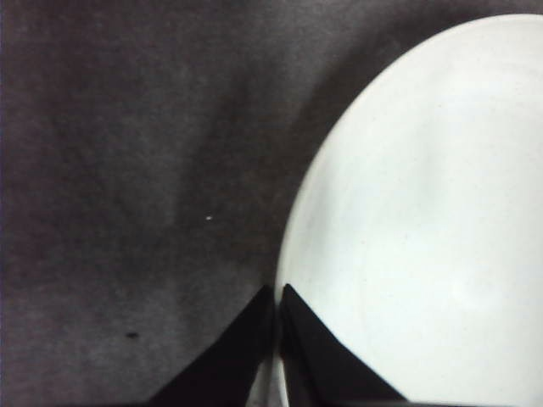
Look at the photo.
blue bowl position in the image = Not in frame.
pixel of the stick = No stick in view.
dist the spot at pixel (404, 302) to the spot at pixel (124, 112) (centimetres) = 12.5
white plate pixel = (424, 212)
